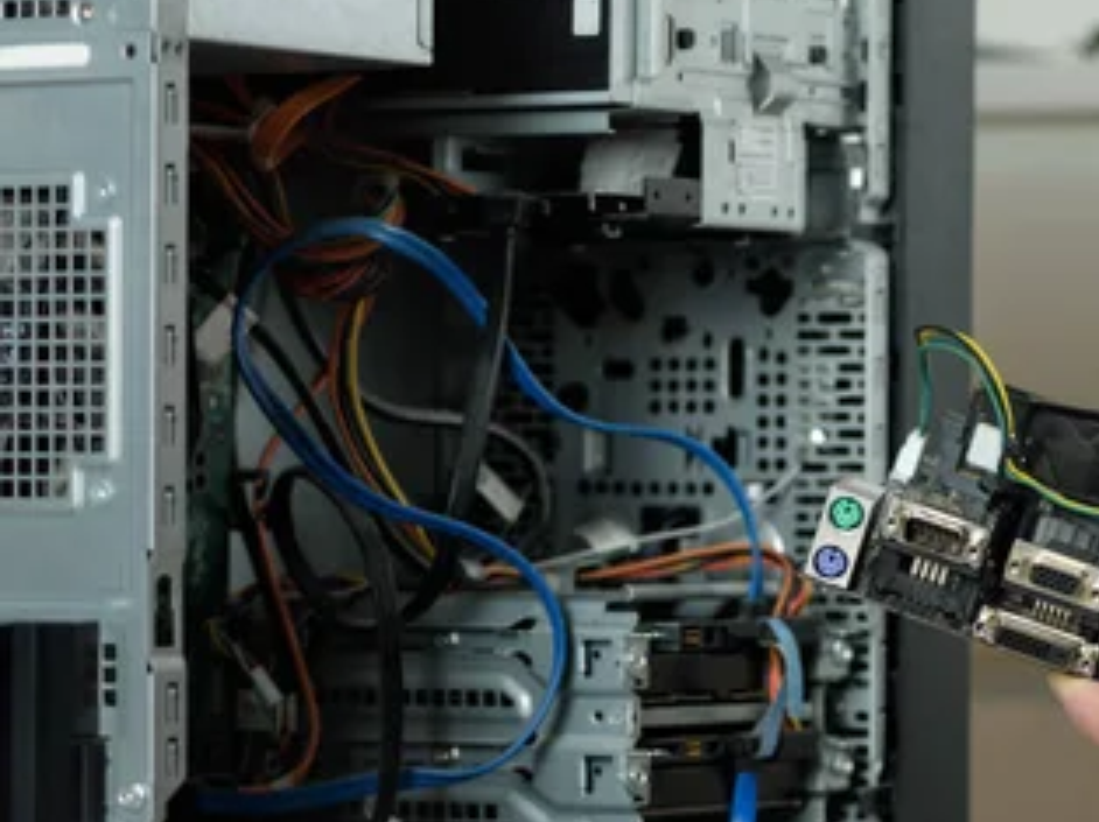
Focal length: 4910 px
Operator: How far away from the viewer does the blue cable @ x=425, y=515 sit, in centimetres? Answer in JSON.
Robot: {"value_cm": 145.2}
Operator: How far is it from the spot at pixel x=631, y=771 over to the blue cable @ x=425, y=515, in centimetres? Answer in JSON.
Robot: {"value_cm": 10.0}
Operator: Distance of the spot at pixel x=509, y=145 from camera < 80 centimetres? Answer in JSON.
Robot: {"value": false}
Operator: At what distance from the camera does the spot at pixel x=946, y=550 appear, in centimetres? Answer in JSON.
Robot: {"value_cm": 142.6}
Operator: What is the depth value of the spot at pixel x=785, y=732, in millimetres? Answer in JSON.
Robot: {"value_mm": 1547}
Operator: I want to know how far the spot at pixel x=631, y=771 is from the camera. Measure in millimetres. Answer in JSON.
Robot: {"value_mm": 1475}
